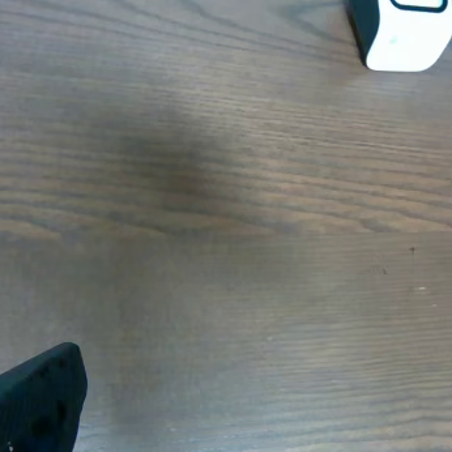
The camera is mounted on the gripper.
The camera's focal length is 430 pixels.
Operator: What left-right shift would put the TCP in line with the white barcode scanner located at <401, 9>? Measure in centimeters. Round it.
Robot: Looks like 11 cm to the right.
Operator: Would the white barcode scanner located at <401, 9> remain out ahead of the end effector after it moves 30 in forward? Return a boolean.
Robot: false
